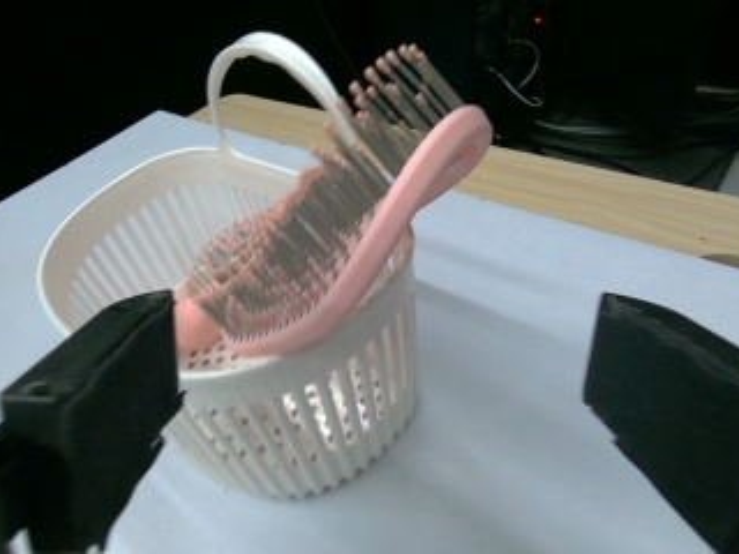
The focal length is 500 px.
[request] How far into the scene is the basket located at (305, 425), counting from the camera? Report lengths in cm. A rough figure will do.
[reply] Estimated at 18 centimetres.
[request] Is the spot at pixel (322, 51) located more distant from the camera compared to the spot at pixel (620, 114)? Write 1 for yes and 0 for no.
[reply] 0
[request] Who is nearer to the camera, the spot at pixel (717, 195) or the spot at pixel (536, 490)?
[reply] The spot at pixel (536, 490) is closest.
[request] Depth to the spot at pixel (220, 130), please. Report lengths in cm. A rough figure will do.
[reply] That's 23 centimetres.
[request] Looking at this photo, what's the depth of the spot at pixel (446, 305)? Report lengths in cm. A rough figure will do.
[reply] I'd say 29 centimetres.
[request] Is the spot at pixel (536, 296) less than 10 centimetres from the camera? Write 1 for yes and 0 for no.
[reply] 0
